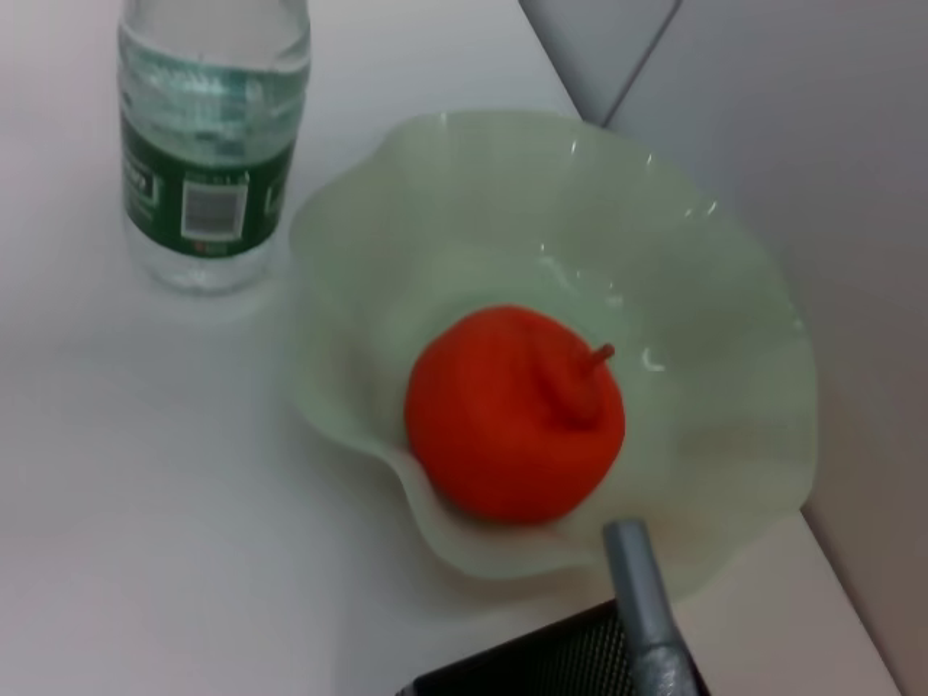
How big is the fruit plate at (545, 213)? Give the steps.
Physical size ≈ 20.1 cm
Edges: (367, 160), (740, 546)
Size in pixels = √((740 - 367)² + (546 - 160)²) = 537 px
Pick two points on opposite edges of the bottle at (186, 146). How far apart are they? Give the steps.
Physical size ≈ 5.6 cm
Edges: (122, 146), (293, 146)
Size in pixels = 293 - 122 = 171 px
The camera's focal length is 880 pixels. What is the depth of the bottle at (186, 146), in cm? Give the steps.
Depth = focal length × physical size / size in pixels = 880 × 5.6 / 171 = 28.8 cm
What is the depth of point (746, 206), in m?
0.40
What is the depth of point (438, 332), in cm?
37.6
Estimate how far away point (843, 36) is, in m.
0.34
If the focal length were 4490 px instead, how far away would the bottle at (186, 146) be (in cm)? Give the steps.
Depth = focal length × physical size / size in pixels = 4490 × 5.6 / 171 = 147.0 cm
